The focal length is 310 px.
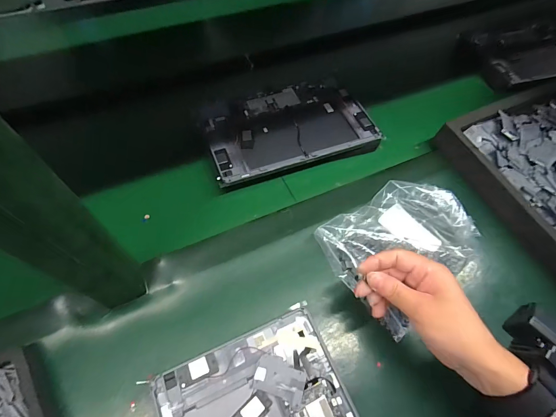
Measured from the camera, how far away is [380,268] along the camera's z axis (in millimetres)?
302

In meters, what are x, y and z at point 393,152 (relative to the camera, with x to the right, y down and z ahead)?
(0.182, -0.088, 0.484)

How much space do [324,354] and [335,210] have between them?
185mm

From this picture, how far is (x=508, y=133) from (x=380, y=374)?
0.387 metres

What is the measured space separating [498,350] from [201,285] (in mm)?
292

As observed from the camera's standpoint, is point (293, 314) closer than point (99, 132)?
Yes

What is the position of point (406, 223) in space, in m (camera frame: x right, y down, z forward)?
(0.189, 0.023, 0.452)

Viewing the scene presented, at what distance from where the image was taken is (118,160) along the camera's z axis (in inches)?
32.97

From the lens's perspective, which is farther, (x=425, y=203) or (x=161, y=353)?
(x=425, y=203)

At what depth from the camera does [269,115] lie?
48.6 centimetres

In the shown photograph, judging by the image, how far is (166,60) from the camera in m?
0.878

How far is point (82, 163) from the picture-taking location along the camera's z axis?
0.748 meters

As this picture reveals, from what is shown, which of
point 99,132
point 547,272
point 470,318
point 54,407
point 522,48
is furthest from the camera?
point 99,132

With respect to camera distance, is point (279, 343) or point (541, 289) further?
point (541, 289)

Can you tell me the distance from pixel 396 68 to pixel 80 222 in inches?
36.97

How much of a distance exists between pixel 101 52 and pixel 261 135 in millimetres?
523

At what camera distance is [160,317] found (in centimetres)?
33.8

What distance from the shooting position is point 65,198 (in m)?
0.217

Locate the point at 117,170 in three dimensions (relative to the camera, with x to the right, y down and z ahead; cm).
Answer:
(-43.8, -10.4, 84.1)

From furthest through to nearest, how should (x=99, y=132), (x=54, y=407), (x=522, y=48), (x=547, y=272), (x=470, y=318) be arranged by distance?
(x=99, y=132) → (x=522, y=48) → (x=547, y=272) → (x=54, y=407) → (x=470, y=318)

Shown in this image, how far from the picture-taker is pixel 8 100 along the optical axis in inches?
22.58

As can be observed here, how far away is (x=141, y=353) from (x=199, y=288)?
3.36 inches

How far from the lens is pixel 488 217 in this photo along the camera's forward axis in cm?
44.1
